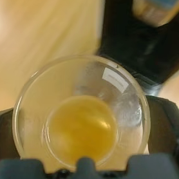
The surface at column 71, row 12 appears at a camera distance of 27.8 centimetres.
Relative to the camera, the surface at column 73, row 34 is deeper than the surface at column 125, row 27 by 9.6 centimetres.
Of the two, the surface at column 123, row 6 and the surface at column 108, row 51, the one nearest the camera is the surface at column 123, row 6.
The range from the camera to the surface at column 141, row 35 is 17.0 centimetres.
